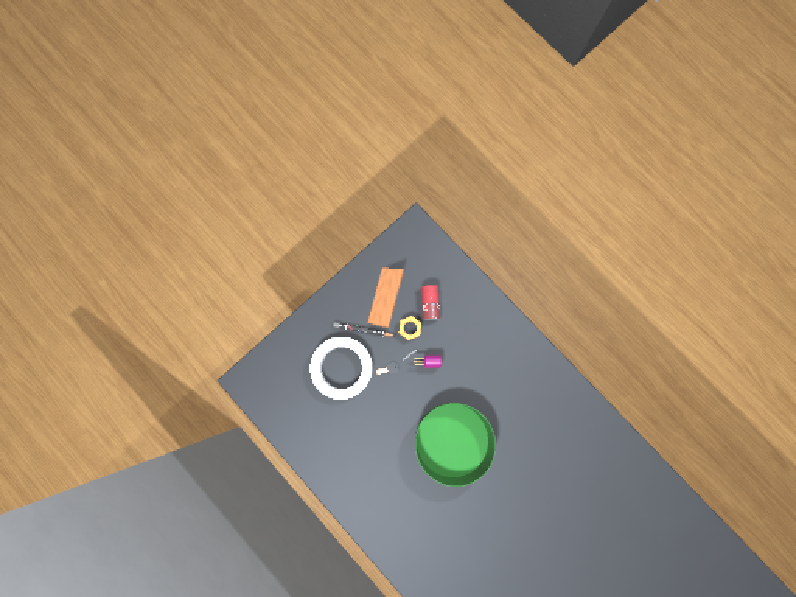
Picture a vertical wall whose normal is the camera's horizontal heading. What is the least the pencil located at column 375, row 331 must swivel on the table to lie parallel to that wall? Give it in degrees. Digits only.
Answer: 10
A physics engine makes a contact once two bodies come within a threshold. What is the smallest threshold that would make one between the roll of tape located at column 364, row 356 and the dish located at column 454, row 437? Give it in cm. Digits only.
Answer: 11.4
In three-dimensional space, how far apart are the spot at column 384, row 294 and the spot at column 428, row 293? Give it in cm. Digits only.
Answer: 8.0
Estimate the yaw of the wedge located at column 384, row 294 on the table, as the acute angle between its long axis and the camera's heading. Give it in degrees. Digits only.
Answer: 17
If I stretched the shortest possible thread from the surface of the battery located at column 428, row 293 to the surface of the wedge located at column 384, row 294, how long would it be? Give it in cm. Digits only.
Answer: 3.8
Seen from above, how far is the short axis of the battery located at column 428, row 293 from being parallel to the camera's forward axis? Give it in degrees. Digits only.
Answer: 87
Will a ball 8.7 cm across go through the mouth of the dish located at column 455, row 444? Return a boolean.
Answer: True
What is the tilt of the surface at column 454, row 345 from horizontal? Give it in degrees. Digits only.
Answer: 0
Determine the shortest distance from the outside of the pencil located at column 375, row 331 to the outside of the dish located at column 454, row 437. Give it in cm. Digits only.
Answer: 14.6
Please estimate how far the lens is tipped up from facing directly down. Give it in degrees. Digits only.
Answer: 8
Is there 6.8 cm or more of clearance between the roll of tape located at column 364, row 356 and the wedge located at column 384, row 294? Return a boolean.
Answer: False
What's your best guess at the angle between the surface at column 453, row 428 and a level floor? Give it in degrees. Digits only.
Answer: 0
